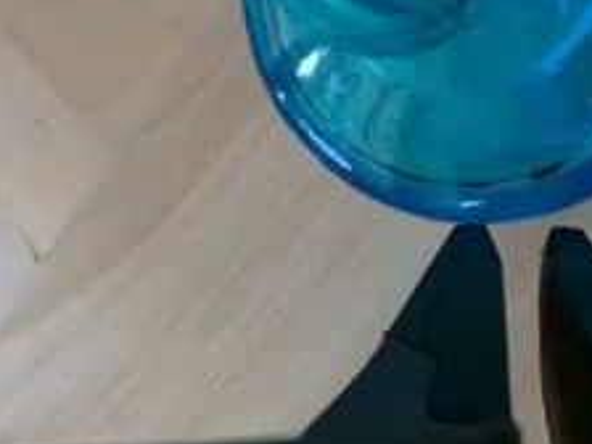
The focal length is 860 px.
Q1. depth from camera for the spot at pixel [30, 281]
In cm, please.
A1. Its depth is about 34 centimeters.

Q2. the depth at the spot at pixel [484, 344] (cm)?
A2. Maybe 7 centimeters.

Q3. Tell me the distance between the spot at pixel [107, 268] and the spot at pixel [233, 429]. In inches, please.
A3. About 2 inches apart.

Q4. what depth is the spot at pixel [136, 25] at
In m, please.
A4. That's 0.30 meters.

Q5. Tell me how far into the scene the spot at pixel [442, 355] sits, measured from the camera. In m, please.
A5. 0.07 meters or so.

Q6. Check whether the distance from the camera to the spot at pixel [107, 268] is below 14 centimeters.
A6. No.

